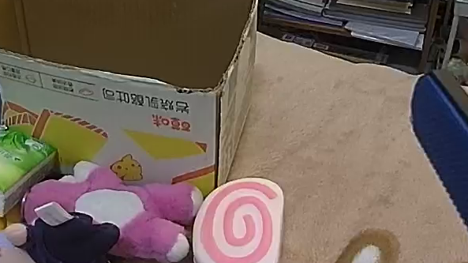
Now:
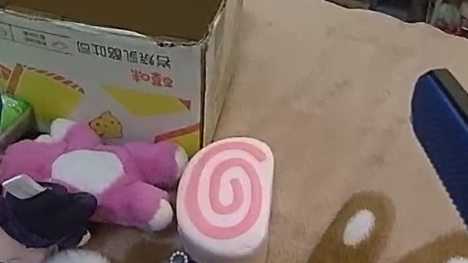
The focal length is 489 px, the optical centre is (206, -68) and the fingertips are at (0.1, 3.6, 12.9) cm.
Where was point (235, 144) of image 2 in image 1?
[248, 184]
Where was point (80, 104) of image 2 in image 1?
[102, 148]
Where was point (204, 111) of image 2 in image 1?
[218, 154]
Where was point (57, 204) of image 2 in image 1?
[82, 233]
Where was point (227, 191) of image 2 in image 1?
[240, 226]
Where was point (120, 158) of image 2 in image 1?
[140, 197]
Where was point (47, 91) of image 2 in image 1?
[72, 136]
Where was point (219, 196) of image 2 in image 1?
[233, 230]
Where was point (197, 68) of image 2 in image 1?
[213, 113]
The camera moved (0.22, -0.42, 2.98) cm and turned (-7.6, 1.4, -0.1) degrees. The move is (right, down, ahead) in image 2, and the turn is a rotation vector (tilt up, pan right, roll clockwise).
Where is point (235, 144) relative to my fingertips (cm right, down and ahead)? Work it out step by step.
In image 1: (248, 184)
Lens distortion: too large to triangulate
Depth by eye ≈ 27.3 cm
Right of the camera ≈ 1.8 cm
Down from the camera ≈ 12.7 cm
Offset = (right, down, depth) - fingertips = (1.8, 12.7, 27.3) - (0.1, 3.6, 12.9) = (1.7, 9.1, 14.4) cm
Between the fingers? no
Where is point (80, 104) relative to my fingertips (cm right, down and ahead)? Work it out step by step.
In image 1: (102, 148)
Lens distortion: too large to triangulate
Depth by eye ≈ 30.0 cm
Right of the camera ≈ -8.3 cm
Down from the camera ≈ 11.3 cm
Offset = (right, down, depth) - fingertips = (-8.3, 11.3, 30.0) - (0.1, 3.6, 12.9) = (-8.4, 7.7, 17.1) cm
Between the fingers? no
